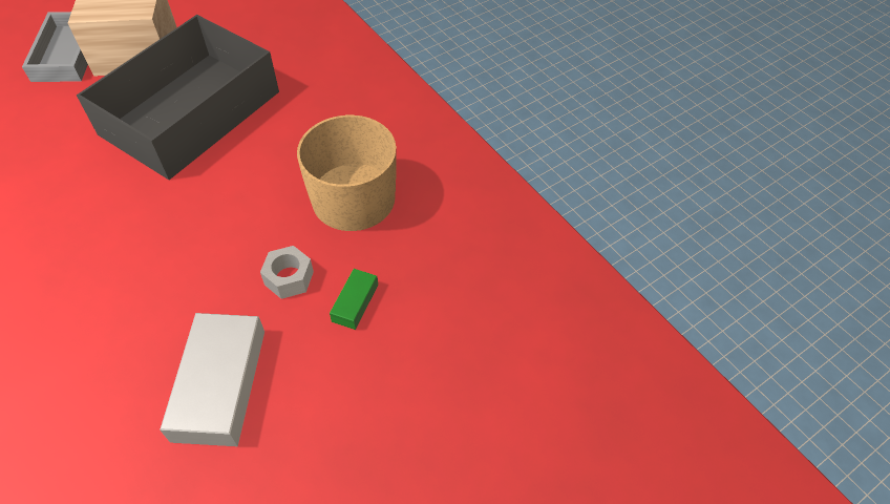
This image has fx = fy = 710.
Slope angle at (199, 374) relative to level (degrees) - 0 deg
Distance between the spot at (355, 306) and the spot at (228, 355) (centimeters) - 9.1 centimeters
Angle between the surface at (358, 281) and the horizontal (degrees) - 0 deg
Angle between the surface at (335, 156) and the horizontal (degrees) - 86 deg
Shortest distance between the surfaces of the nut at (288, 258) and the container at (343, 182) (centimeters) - 3.7 centimeters
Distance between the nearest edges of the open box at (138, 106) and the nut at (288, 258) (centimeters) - 12.9 centimeters
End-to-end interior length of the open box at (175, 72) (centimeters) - 12.8 centimeters
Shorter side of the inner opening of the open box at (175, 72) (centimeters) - 8.6 centimeters
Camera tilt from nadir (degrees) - 36 deg
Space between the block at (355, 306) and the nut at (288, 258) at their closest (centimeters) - 2.8 centimeters
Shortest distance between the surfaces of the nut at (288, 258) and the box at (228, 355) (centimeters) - 2.9 centimeters
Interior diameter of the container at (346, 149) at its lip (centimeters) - 7.0 centimeters
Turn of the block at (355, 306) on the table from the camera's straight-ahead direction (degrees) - 19 deg
